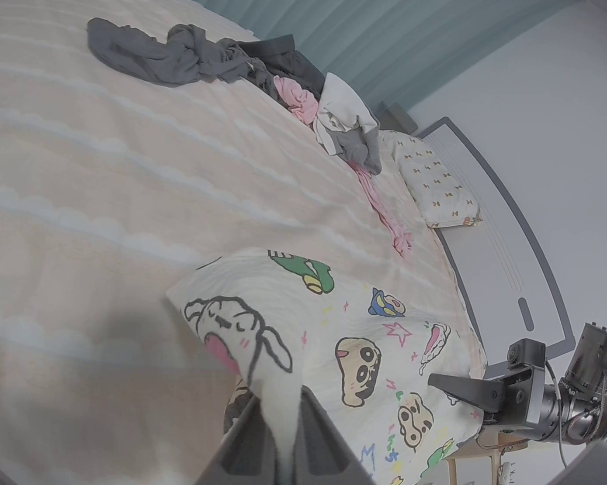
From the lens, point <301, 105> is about 0.464m away.
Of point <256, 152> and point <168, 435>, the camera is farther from point <256, 152>.
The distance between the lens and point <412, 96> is 1.505m.
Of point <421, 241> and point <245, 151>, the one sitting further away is point <421, 241>.
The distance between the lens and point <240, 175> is 0.244m.
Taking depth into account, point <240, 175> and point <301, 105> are 0.322m apart.
